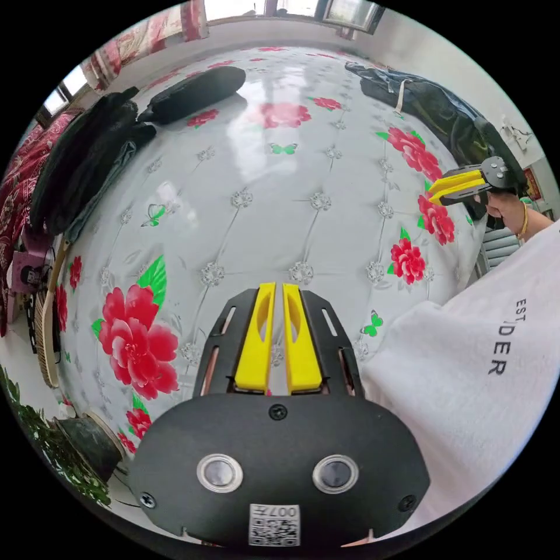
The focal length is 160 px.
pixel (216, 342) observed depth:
3.0 in.
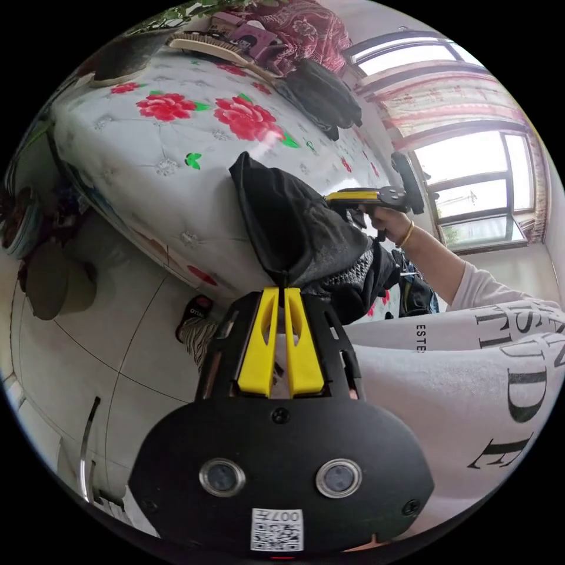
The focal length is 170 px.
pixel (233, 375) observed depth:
2.5 in.
